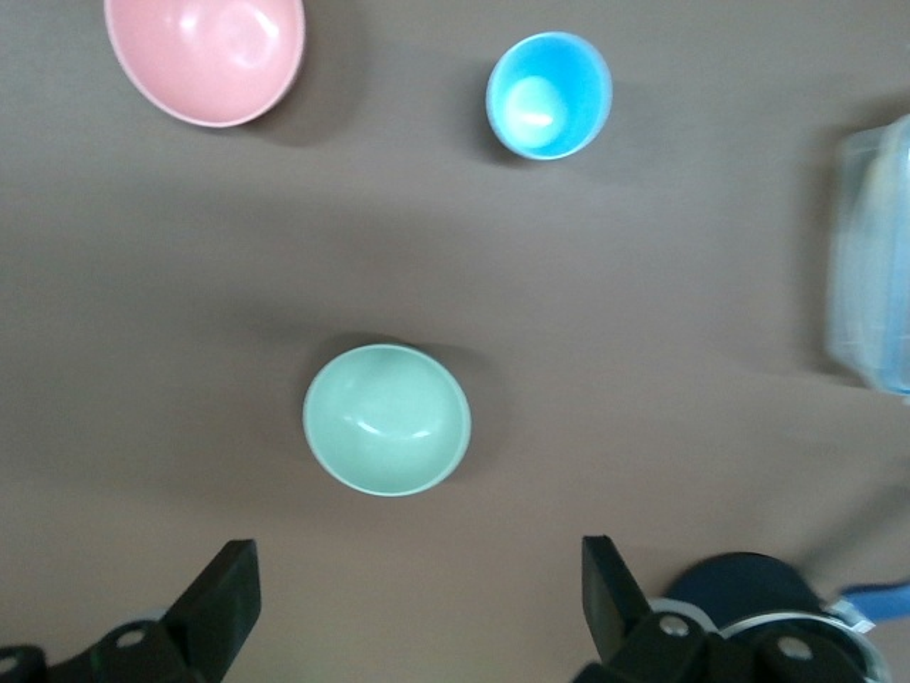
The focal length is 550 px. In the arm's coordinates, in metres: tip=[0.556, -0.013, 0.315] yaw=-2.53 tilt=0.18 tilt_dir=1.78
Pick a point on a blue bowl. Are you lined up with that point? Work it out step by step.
Blue bowl: at (550, 84)
Where the gripper would land: (467, 309)
Offset right in the image ≈ 0.065 m
Offset up in the image ≈ 0.176 m
Image right, in the arm's axes = (cos(yaw), sin(yaw)) = (cos(-2.53), sin(-2.53)) = (-0.819, -0.574)
Image up, in the arm's axes = (-sin(yaw), cos(yaw)) = (0.574, -0.819)
Move = offset right × image right + offset up × image up = 0.065 × (-0.819, -0.574) + 0.176 × (0.574, -0.819) = (0.048, -0.181) m
Goal = tip + move = (0.556, -0.013) + (0.048, -0.181) = (0.604, -0.194) m
Length of the move = √(0.048² + (-0.181)²) = 0.187 m
Lined up (within 0.02 m)? 0.187 ≥ 0.02, so no
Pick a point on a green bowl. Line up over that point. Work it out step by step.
Green bowl: at (387, 413)
Where the gripper would land: (467, 309)
Offset right in the image ≈ -0.073 m
Offset up in the image ≈ -0.095 m
Image right, in the arm's axes = (cos(yaw), sin(yaw)) = (cos(-2.53), sin(-2.53)) = (-0.819, -0.574)
Image up, in the arm's axes = (-sin(yaw), cos(yaw)) = (0.574, -0.819)
Move = offset right × image right + offset up × image up = -0.073 × (-0.819, -0.574) + (-0.095) × (0.574, -0.819) = (0.005, 0.120) m
Goal = tip + move = (0.556, -0.013) + (0.005, 0.120) = (0.561, 0.107) m
Length of the move = √(0.005² + 0.120²) = 0.120 m
Already lined up (within 0.02 m)? 0.120 ≥ 0.02, so no
